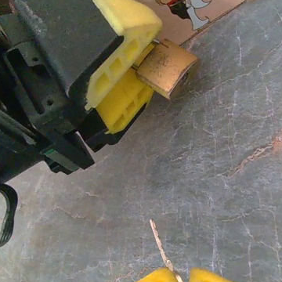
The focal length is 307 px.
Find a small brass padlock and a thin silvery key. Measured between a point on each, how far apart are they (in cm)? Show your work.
Small brass padlock: at (167, 70), depth ≈ 17.9 cm
Thin silvery key: at (160, 248), depth ≈ 18.0 cm
Gap in the image plane ≈ 10.4 cm
Depth gap = 18.0 − 17.9 = 0.1 cm
Straight-line distance = √(gap in the image plane² + depth gap²) = √(10.4² + 0.1²) = 10.4 cm
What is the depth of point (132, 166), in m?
0.23
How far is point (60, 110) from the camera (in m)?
0.14
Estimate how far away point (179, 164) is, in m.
0.19
